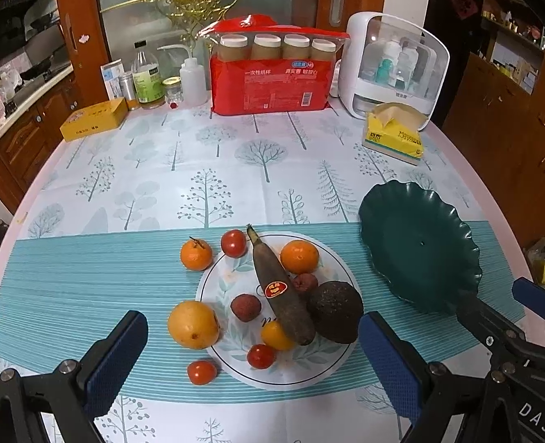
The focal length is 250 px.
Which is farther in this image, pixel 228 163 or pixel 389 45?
pixel 389 45

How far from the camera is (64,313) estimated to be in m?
0.238

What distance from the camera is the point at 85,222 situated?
1.094 feet

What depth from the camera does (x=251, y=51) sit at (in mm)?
431

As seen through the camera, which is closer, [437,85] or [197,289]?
[197,289]

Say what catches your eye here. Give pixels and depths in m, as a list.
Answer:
- stemmed mandarin (196, 254): 0.283 m
- large orange (193, 324): 0.217 m
- small orange-yellow fruit (275, 336): 0.236 m
- avocado (336, 311): 0.232 m
- cherry tomato (261, 356): 0.226 m

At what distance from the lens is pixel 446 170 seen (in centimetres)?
50.4

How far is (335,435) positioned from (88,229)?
44.7 centimetres

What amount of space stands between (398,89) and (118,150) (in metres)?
0.655

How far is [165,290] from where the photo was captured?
28.1cm

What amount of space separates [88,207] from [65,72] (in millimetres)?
1736

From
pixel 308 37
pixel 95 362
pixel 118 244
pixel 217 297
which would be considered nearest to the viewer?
pixel 95 362

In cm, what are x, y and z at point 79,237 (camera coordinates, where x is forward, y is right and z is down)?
(31.4, -30.5, 2.0)

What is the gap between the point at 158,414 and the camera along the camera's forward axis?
0.188 metres

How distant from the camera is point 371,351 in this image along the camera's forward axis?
0.092 meters

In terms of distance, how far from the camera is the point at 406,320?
27.8 cm

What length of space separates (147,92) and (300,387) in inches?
27.28

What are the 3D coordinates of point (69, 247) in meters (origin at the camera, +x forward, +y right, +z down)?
(0.301, -0.318, 0.035)
